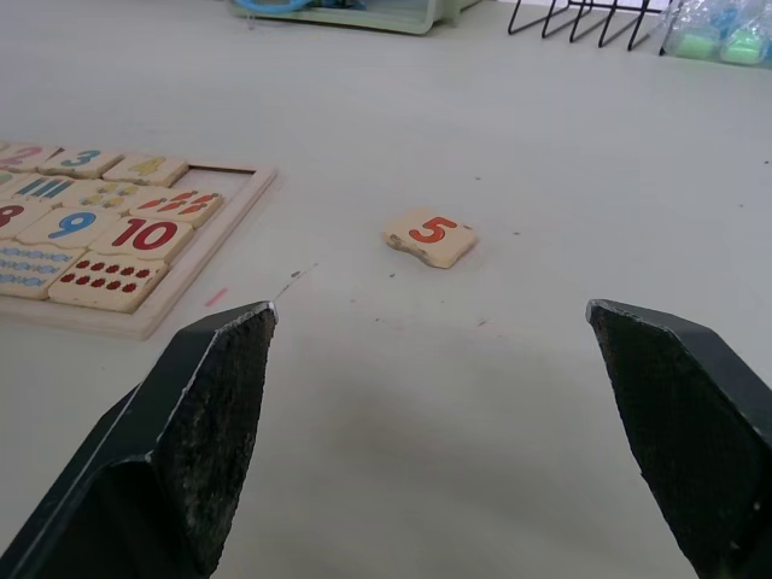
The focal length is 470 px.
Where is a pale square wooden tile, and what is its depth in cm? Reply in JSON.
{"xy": [142, 169], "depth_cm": 24.1}
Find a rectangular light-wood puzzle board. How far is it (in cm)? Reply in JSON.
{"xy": [109, 232], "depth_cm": 19.9}
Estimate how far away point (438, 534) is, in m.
0.108
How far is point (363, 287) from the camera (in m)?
0.179
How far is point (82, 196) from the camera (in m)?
0.223
